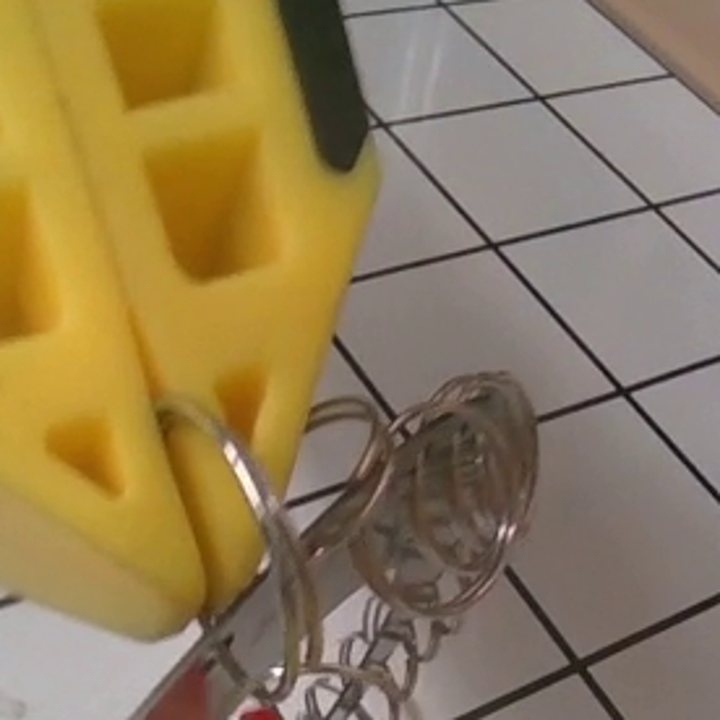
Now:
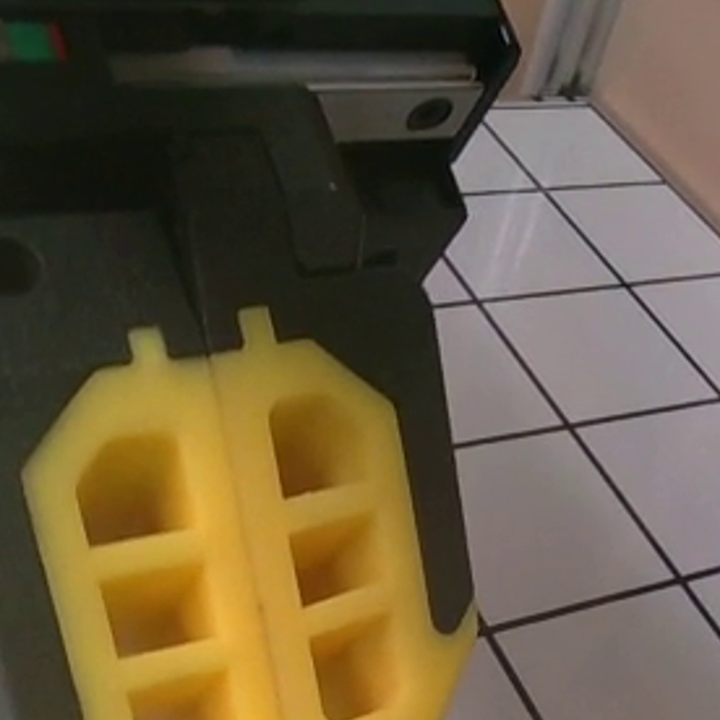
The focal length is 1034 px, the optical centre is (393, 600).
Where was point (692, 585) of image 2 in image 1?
[636, 396]
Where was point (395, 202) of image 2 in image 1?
moved
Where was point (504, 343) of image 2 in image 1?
[419, 168]
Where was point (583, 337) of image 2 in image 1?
[501, 156]
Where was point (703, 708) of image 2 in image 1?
[658, 518]
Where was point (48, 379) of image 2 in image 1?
out of view
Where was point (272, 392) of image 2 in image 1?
out of view
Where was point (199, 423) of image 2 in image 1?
out of view
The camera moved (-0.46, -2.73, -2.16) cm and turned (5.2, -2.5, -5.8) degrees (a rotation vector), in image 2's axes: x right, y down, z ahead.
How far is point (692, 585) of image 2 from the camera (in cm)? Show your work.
Match in image 1: (636, 396)
Lens distortion: small
With the camera's turn undone = (636, 396) rotated by (-5.2, 2.5, 5.8) degrees = (695, 518)
Disparity in y = 518 - 585 = -67 px
Pixels from centre = 518 - 600 = -82 px
Depth = (focal length * move down - pixels from centre * move ahead) / disparity = (1034 * (-2.73) - (-82) * (-2.16)) / (-67) = (-2822.82 - 177.12) / (-67) = -2999.94 / (-67) = 44.8 cm
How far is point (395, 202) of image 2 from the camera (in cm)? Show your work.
Match in image 1: it moved, so can't triangulate
Depth ~ 14.0 cm
